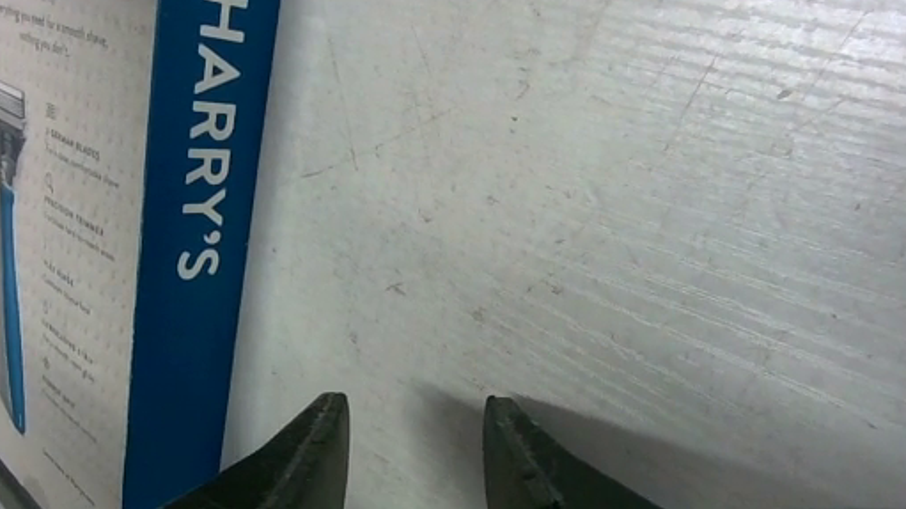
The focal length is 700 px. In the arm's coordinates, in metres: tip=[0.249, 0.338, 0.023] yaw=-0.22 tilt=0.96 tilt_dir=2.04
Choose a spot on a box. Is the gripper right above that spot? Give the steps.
Box: at (126, 46)
Spot straight below the gripper: (448, 384)
Error right in the image ~ -0.069 m
Error up in the image ~ 0.077 m
Image right, in the arm's axes = (cos(yaw), sin(yaw)) = (cos(-0.22), sin(-0.22)) = (0.976, -0.218)
Image up, in the arm's axes = (-sin(yaw), cos(yaw)) = (0.218, 0.976)
Move = error right * image right + error up * image up = -0.069 * (0.976, -0.218) + 0.077 * (0.218, 0.976) = (-0.051, 0.090) m
New position = tip + move = (0.249, 0.338) + (-0.051, 0.090) = (0.198, 0.428) m
Length of the move = sqrt((-0.051)**2 + 0.090**2) = 0.103 m
Lined up (within 0.02 m)? 0.103 >= 0.02, so no
